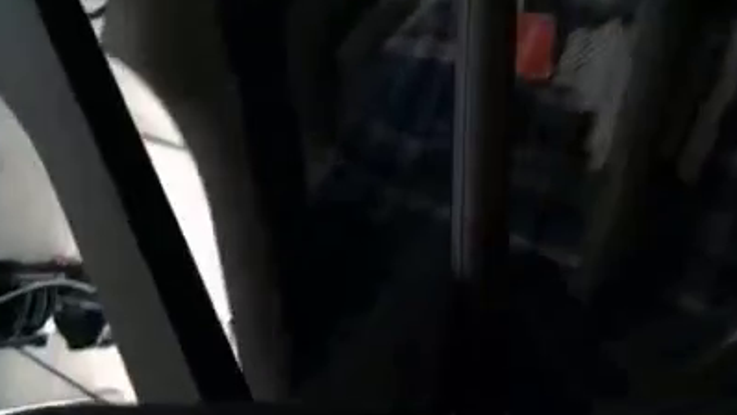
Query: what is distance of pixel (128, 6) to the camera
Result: 161 millimeters.
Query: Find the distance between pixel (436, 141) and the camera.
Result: Estimated at 161 millimeters.
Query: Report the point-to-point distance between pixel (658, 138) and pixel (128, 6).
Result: Looks like 138 millimeters.
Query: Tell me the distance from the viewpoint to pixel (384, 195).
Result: It's 169 millimeters away.
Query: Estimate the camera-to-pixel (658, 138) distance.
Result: Its depth is about 132 millimeters.
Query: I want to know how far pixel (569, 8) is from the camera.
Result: It's roughly 143 millimeters from the lens.
